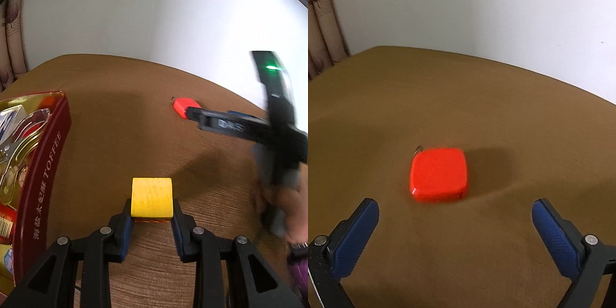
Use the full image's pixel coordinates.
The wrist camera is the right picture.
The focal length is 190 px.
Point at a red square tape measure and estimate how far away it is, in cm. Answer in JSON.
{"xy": [439, 175], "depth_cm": 14.7}
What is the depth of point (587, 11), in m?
0.171
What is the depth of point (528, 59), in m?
0.300
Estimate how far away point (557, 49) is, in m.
0.251
